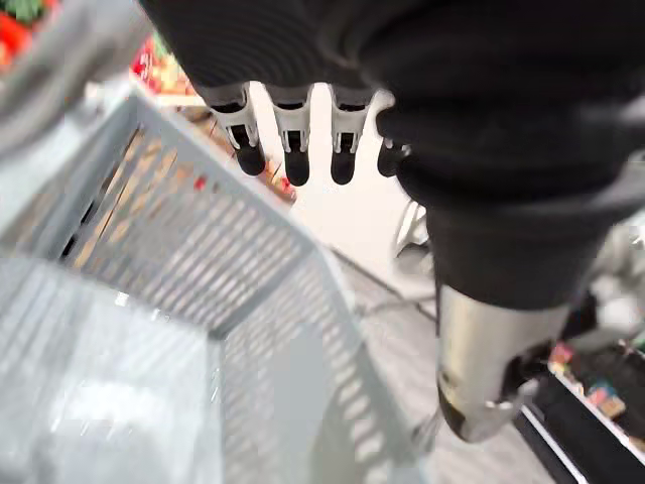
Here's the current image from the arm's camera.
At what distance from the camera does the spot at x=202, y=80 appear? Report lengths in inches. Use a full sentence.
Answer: In this image, the depth of the spot at x=202, y=80 is roughly 3.5 in.
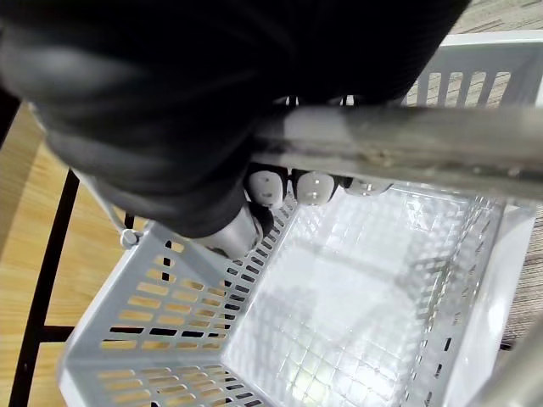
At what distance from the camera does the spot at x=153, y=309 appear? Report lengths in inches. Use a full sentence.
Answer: In this image, the depth of the spot at x=153, y=309 is roughly 10.1 in.
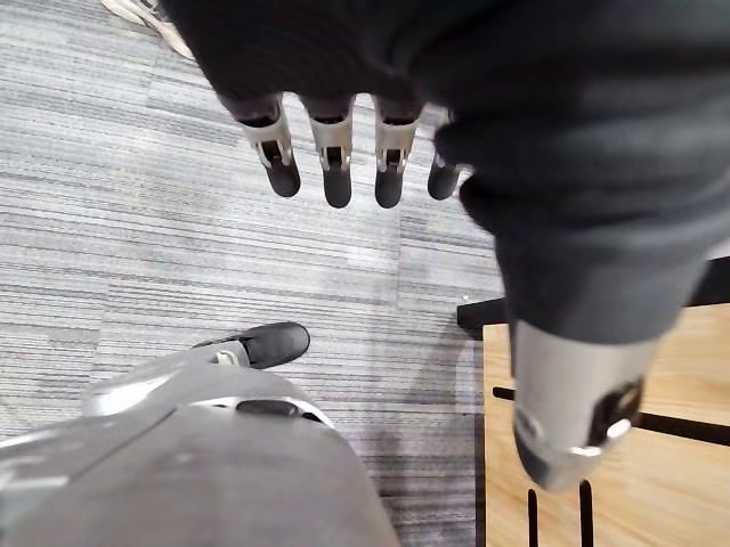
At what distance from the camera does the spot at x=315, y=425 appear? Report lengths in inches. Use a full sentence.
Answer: In this image, the depth of the spot at x=315, y=425 is roughly 7.4 in.
